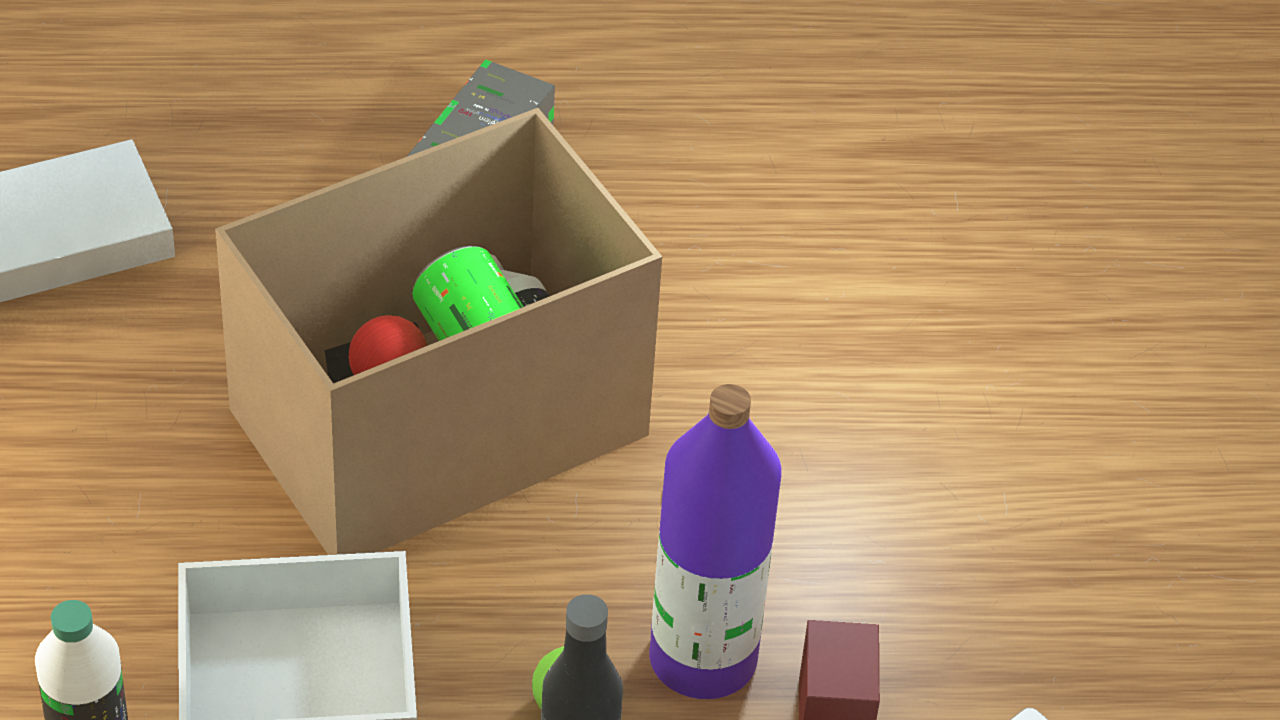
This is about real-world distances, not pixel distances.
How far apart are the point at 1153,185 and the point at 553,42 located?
0.592 m

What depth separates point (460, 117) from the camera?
2.747 meters

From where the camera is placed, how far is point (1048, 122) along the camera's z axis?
9.465 feet

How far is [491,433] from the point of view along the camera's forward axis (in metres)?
2.467

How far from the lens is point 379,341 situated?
2469 mm

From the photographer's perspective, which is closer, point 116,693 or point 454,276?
point 116,693

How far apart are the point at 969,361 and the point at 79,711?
862 mm

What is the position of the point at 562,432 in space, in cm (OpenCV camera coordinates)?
(-6.5, 6.1, 252.1)

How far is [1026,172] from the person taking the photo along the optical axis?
9.307 feet

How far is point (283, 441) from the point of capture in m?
2.481

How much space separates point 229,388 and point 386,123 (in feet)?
1.263

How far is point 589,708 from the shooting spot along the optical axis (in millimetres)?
2215

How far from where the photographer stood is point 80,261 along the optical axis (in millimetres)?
2665

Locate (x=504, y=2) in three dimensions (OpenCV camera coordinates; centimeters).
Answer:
(-13.3, -35.1, 296.4)

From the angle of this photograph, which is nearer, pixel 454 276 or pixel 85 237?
pixel 454 276

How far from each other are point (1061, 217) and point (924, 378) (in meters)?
0.251

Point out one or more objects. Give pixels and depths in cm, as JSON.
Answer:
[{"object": "bottle", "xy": [79, 668], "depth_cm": 223.6}]

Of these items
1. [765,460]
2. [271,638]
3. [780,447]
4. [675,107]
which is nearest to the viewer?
[765,460]
